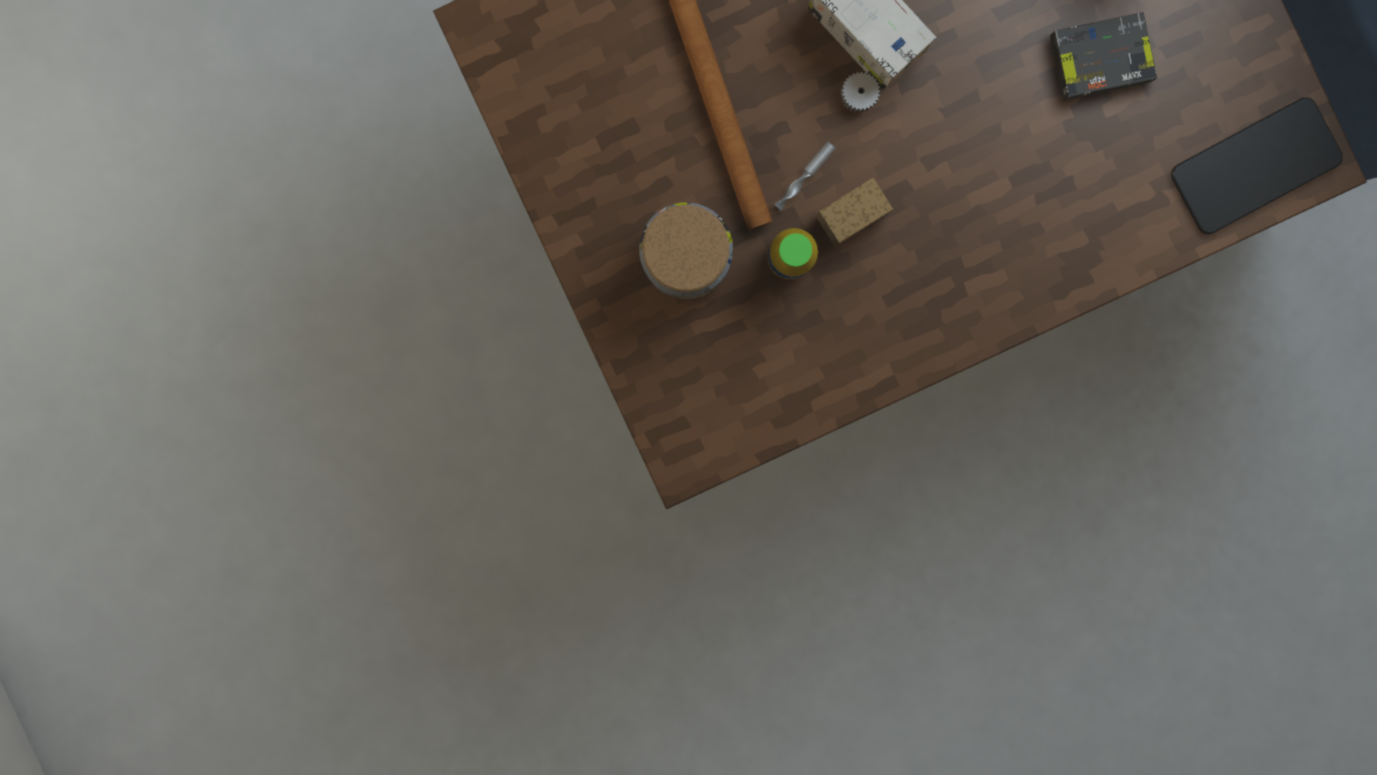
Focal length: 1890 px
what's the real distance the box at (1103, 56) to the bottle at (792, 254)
about 0.37m

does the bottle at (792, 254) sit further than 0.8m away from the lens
yes

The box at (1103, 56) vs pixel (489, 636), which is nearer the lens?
the box at (1103, 56)

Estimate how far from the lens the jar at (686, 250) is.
about 1.75m

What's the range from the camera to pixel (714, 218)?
about 1.74m

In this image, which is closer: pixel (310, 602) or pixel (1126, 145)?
pixel (1126, 145)

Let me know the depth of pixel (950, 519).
about 2.49m

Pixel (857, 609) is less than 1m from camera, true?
no

